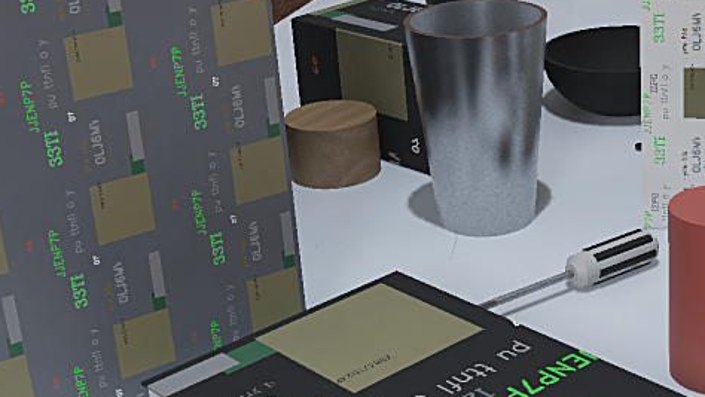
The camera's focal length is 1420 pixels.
the point at (609, 88) depth: 798 mm
the cylinder near (333, 144) depth: 754 mm
the point at (443, 373) depth: 498 mm
the point at (579, 321) depth: 597 mm
the point at (470, 79) depth: 649 mm
the box near (689, 12) depth: 631 mm
